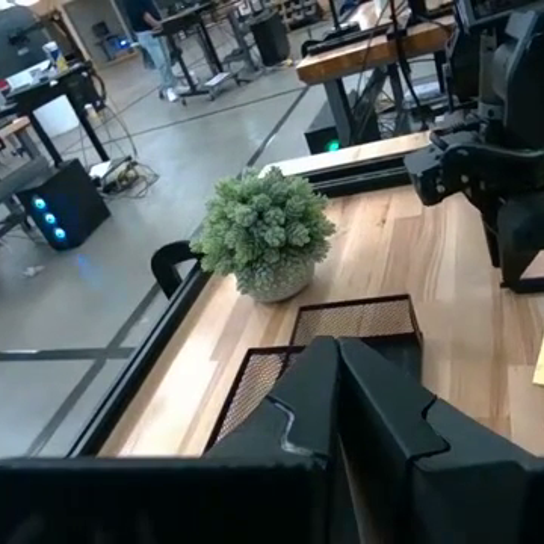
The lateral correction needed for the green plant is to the left.
